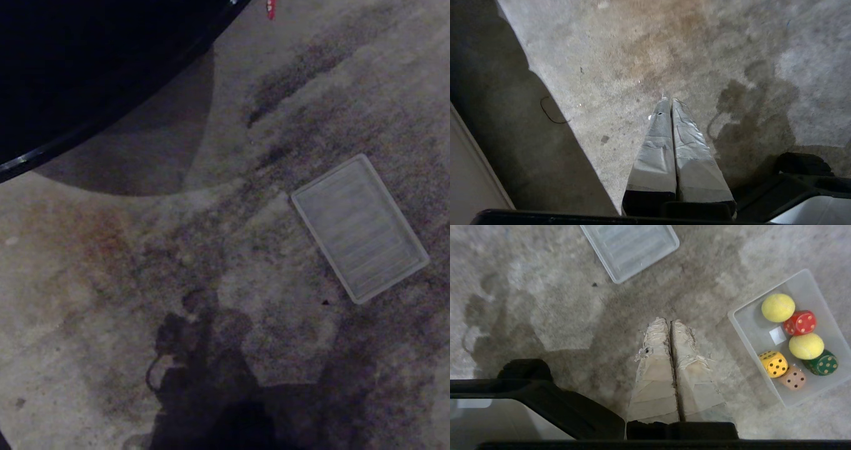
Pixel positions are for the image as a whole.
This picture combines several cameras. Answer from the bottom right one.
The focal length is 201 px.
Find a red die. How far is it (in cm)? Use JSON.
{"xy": [800, 322], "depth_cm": 43.5}
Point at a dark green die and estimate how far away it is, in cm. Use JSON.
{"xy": [822, 363], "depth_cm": 44.4}
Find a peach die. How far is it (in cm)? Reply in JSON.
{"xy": [793, 378], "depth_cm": 45.5}
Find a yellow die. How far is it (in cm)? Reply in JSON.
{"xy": [774, 363], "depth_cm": 45.1}
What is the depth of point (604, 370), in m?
0.53
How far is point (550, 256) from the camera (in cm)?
48.7
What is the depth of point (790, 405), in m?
0.44
